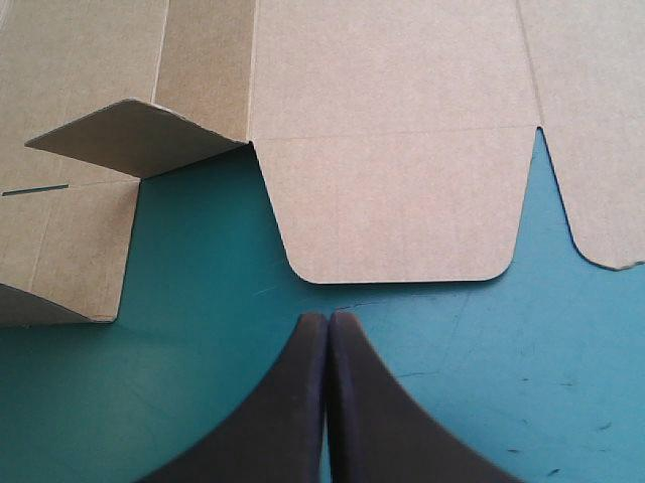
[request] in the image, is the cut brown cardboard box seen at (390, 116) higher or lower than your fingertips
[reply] higher
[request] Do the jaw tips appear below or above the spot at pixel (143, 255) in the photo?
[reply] below
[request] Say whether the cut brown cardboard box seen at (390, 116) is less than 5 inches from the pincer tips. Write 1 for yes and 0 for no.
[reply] 0
